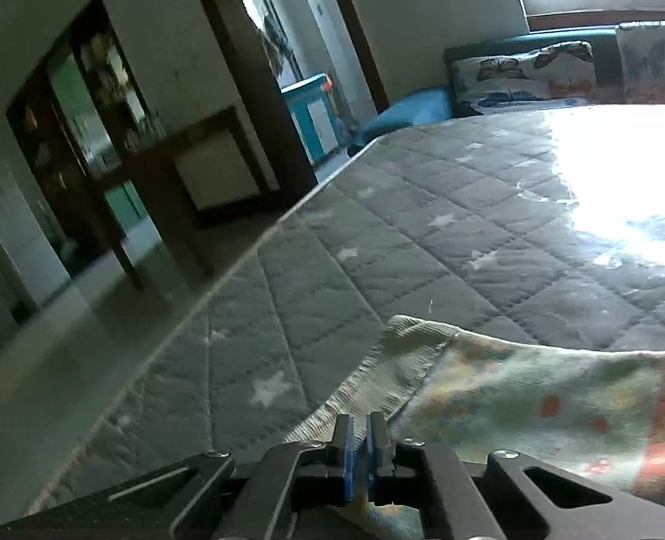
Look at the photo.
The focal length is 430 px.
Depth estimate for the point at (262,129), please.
2.51 m
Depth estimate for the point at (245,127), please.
2.51 m
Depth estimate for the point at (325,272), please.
0.31 m
